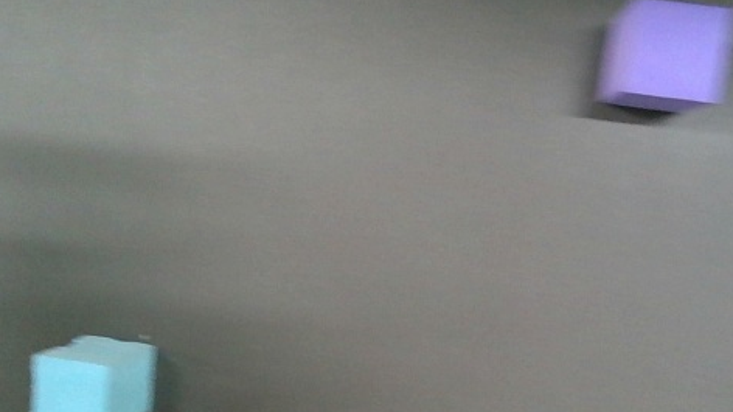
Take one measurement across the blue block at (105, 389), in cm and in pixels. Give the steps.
Physical size ≈ 9.0 cm
Opposite edges: (31, 384), (153, 393)
Size in the image = √((153 - 31)² + (393 - 384)²) = 122 px
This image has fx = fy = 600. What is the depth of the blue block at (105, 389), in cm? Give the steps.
Distance = focal length · physical size / size in the image = 600 · 9.0 / 122 = 44.3 cm
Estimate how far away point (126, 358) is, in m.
0.470
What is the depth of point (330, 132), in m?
0.468
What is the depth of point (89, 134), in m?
0.480
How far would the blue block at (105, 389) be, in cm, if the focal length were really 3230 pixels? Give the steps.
Distance = focal length · physical size / size in the image = 3230 · 9.0 / 122 = 238.3 cm
